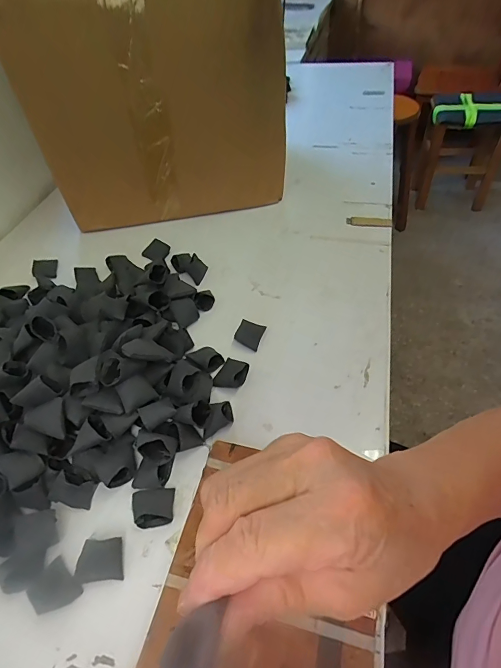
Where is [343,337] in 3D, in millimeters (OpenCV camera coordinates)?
(124, 4, 526)

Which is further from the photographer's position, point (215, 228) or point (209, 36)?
point (215, 228)

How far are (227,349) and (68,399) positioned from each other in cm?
19.9

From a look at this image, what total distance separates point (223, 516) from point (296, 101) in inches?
44.79

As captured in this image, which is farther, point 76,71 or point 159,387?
point 76,71

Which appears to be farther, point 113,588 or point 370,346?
point 370,346

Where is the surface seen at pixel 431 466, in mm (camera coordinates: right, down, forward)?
(95, 69, 206)

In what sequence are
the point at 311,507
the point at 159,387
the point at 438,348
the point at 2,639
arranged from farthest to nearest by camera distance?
the point at 438,348 > the point at 159,387 > the point at 2,639 > the point at 311,507

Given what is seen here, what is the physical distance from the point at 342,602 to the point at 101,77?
26.00 inches

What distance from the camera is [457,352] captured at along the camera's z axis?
4.593 ft

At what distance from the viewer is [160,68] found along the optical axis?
62.3 cm

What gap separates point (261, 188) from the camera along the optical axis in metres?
0.743

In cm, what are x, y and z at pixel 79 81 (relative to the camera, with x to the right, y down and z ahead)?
(-24.5, -36.0, 56.2)

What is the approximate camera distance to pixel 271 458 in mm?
161

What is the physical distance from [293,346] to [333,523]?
1.297 feet

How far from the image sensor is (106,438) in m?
0.412

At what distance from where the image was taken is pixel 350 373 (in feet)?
1.594

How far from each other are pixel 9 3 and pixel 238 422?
59.5 cm

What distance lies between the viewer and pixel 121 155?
0.637 metres

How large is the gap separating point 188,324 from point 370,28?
5.543 feet

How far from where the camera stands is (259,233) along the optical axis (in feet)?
2.190

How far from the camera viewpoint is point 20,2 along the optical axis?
49.3 centimetres

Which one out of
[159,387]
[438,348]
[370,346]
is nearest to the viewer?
[159,387]
